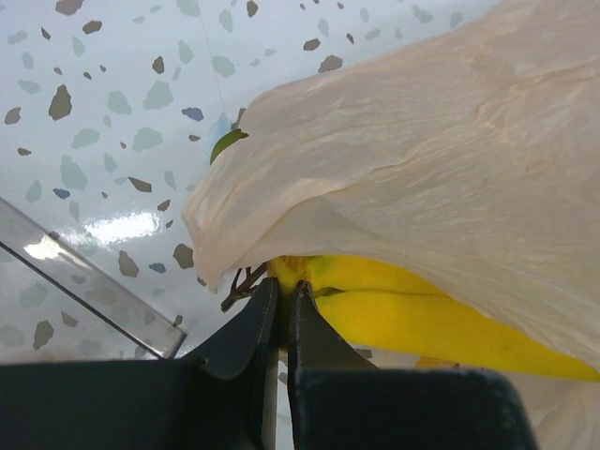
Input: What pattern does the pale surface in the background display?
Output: Terrazzo-like speckles
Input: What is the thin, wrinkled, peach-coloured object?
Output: A plastic bag
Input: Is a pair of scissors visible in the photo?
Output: No
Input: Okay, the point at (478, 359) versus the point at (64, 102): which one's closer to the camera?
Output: I'd say the point at (478, 359).
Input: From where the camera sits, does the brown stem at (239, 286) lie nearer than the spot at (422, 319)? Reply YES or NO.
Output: NO
